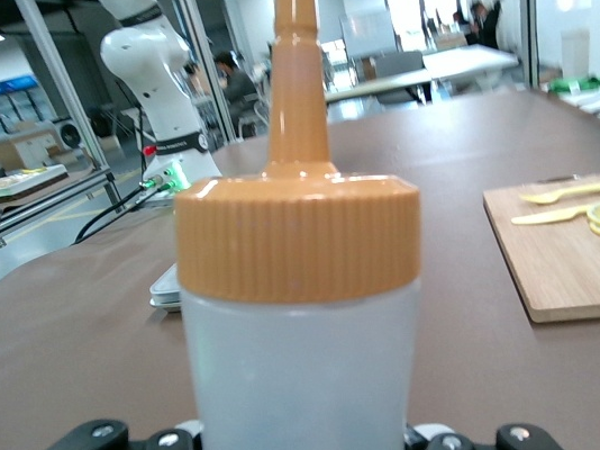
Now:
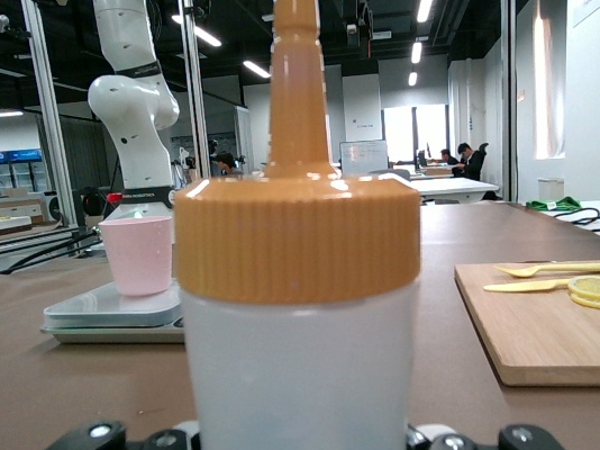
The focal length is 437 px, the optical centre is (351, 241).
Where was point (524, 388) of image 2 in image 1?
[550, 324]
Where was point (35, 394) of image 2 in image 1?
[175, 362]
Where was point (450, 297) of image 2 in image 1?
[481, 229]
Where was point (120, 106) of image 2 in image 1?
[136, 62]
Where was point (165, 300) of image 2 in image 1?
hidden
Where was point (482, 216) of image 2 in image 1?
[503, 112]
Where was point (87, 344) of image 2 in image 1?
hidden
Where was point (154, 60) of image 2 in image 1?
[154, 2]
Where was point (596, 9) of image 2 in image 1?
out of view
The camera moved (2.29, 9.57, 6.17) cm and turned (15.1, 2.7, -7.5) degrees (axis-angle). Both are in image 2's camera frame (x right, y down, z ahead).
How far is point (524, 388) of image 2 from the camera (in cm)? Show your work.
Match in image 1: (550, 324)
Lens distortion: small
Without the rotation = (550, 324) rotated by (-15.1, -2.7, 7.5) degrees = (522, 476)
Disparity in y = 476 − 388 = 88 px
Pixels from centre = 476 − 241 = 235 px
Depth = (focal length × move down − pixels from centre × move ahead) ÷ disparity = (437 × 9.57 − 235 × 6.17) ÷ 88 = (4182.09 − 1449.95) ÷ 88 = 2732.14 ÷ 88 = 31.0 cm
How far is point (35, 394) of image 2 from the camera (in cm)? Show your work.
Match in image 1: (175, 362)
Lens distortion: small
Without the rotation = (175, 362) rotated by (-15.1, -2.7, 7.5) degrees = (104, 473)
Disparity in y = 473 − 394 = 79 px
Pixels from centre = 473 − 241 = 232 px
Depth = (focal length × move down − pixels from centre × move ahead) ÷ disparity = (437 × 9.57 − 232 × 6.17) ÷ 79 = (4182.09 − 1431.44) ÷ 79 = 2750.65 ÷ 79 = 34.8 cm
